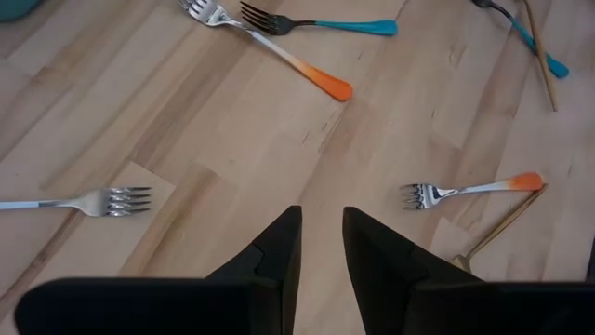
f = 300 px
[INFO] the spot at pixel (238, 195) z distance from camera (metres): 0.257
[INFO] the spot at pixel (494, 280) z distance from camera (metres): 0.311
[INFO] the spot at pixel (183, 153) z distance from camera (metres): 0.252
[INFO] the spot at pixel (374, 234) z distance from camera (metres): 0.080
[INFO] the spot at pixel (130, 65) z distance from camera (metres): 0.254
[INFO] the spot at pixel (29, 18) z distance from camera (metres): 0.239
